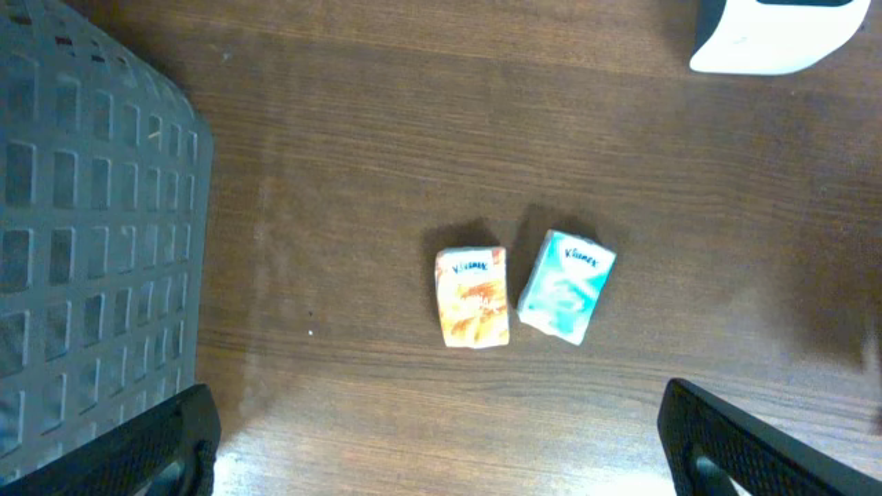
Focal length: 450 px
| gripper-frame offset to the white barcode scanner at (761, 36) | Right 0.219 metres, up 0.070 metres, forward 0.267 metres |
